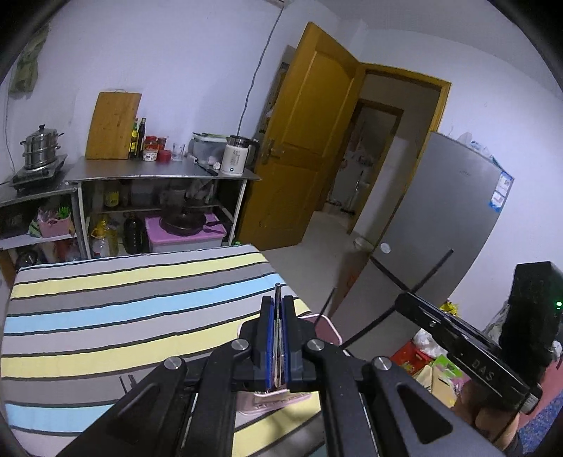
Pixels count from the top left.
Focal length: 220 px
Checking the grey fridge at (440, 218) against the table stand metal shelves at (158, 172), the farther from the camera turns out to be the table stand metal shelves.
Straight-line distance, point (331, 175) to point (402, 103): 1.64 metres.
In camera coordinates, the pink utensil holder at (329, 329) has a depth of 0.32 metres.
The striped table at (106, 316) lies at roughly 0.31 metres from the camera.
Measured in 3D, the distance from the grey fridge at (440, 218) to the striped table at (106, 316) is 1.23 metres.
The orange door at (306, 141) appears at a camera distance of 1.54 metres.
